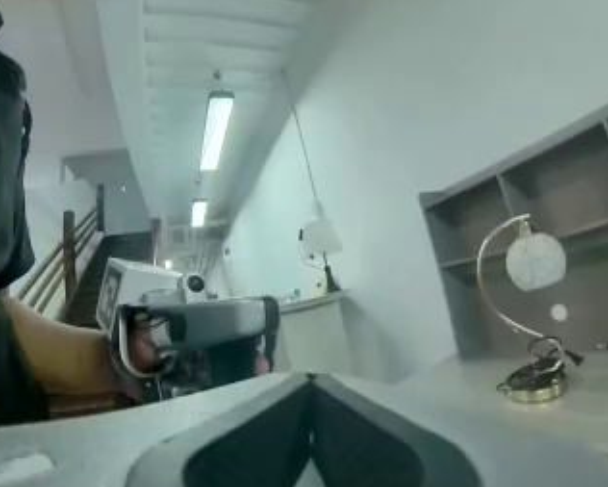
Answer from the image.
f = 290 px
Find the depth of the surface at (137, 135). (Unit: metres)
=> Approximately 2.44 metres.
If you measured straight from the surface at (137, 135) to the surface at (126, 2) with a ruler, what would you get? (Unit: metres)
=> Approximately 1.40 metres.
Nearer to camera: the surface at (126, 2), or the surface at (116, 231)?
=> The surface at (126, 2).
Compute the depth of the surface at (112, 230) in camera coordinates. (Unit: metres)
=> Approximately 4.93 metres.
Depth of the surface at (512, 0) from the viewer? (Unit: metres)
=> Approximately 0.62 metres.
Guess how far the surface at (147, 0) is from the lens. (Unit: metres)
=> Approximately 1.38 metres.
Depth reading at the surface at (353, 335)? (Unit: metres)
=> Approximately 1.80 metres.
Could you work out the distance between the surface at (147, 0) and the surface at (112, 230)? (Unit: metres)
=> Approximately 4.58 metres.
